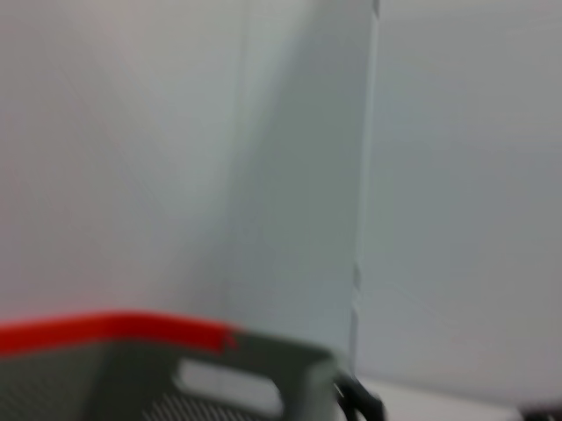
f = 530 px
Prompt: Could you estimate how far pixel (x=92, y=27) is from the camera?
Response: 473mm

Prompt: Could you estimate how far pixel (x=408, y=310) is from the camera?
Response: 939mm

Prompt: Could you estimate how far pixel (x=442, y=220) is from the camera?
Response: 908mm

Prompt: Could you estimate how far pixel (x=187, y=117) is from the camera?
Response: 576mm

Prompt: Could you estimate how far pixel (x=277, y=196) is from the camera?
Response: 732mm

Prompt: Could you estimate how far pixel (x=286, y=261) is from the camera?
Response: 765mm

